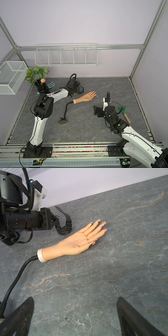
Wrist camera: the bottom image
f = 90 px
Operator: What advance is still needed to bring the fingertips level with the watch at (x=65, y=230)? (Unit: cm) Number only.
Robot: 31.9
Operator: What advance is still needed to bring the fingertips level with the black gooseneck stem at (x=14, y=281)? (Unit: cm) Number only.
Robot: 17.8
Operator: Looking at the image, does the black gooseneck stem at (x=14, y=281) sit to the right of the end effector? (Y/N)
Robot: N
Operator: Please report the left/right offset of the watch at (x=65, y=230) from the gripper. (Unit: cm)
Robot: left 3.8
